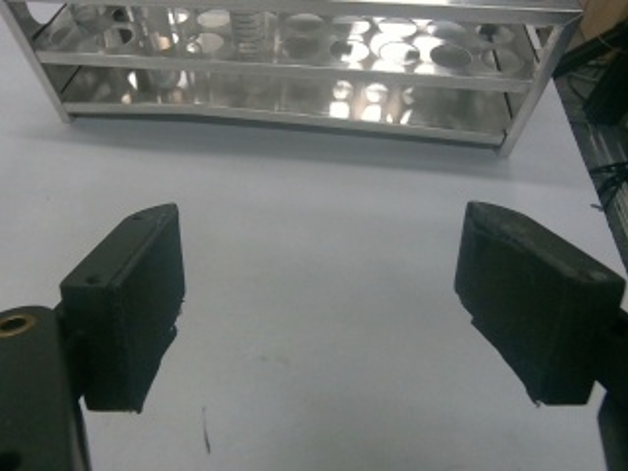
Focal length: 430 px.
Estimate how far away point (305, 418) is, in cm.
14.5
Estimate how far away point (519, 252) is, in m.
0.079
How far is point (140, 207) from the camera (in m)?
0.202
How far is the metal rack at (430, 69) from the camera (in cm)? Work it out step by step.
Physical size ≈ 24.1 cm
Edges: (40, 77), (548, 77)
Size in pixels = 548 - 40 = 508 px
Depth = focal length · physical size / size in pixels = 430 · 24.1 / 508 = 20.4 cm
